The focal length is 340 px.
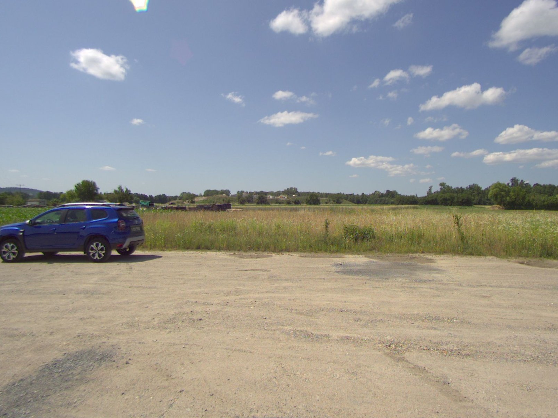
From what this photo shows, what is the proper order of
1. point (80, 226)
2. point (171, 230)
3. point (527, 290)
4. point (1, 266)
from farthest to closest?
point (171, 230)
point (80, 226)
point (1, 266)
point (527, 290)

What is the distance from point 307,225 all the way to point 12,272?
9.92m

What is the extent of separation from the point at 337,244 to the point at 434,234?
359 cm

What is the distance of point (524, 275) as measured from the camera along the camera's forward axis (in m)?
8.08

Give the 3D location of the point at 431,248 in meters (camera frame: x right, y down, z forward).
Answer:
(5.40, 1.34, 12.19)

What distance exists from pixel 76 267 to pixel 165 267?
216cm

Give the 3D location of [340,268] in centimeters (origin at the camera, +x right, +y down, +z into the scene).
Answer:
(159, 148, 894)

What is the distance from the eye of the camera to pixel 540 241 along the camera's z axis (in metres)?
11.6

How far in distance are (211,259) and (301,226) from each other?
486 cm

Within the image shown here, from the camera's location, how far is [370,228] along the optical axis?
44.4 ft

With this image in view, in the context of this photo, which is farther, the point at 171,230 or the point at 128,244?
the point at 171,230

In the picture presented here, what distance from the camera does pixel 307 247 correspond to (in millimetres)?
12572

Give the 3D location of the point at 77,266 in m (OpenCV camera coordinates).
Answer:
(-5.00, 1.38, 8.44)

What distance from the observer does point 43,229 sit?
393 inches

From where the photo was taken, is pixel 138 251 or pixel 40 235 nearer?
pixel 40 235

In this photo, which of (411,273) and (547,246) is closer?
(411,273)

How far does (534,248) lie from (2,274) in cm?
1518

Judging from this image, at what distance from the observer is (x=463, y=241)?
1236 cm

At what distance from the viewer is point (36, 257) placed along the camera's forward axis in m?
10.1

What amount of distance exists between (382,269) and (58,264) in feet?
27.2

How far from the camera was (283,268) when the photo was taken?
8584mm

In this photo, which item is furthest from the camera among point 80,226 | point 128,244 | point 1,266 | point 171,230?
point 171,230

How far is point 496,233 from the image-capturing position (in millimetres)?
12669
